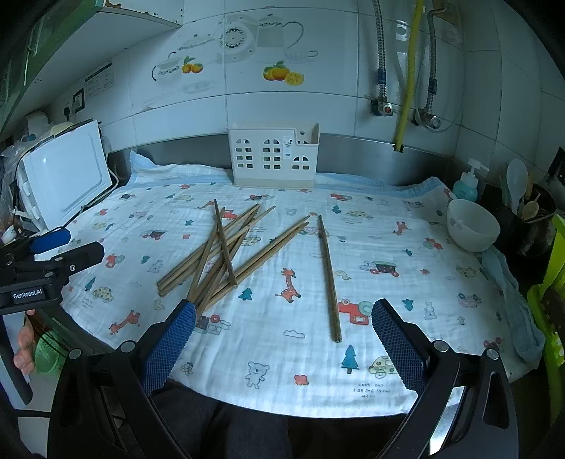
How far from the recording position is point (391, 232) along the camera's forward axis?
35.1cm

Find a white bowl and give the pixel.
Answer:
[473,226]

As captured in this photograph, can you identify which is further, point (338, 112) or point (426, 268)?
point (338, 112)

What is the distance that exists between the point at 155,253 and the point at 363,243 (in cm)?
33.3

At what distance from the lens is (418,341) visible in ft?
0.215

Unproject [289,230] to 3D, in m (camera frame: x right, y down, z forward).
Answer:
(0.012, -0.016, 0.348)

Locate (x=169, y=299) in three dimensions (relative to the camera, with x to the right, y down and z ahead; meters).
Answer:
(-0.142, 0.075, 0.242)

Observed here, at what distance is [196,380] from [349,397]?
0.470ft

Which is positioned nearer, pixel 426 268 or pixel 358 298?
pixel 358 298

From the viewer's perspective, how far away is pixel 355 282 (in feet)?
0.871

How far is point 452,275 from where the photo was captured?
10.31 inches

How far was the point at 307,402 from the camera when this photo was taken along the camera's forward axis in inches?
5.98

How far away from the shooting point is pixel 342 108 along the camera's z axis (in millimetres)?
454

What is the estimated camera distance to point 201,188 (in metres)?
0.493

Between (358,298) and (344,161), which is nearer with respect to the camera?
(358,298)

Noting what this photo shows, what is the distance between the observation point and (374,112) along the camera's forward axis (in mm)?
439

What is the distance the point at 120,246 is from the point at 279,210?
31.1 centimetres

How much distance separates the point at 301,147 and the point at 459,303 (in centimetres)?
40.3

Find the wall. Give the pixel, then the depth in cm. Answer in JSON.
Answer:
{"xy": [288, 109], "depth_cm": 47.2}
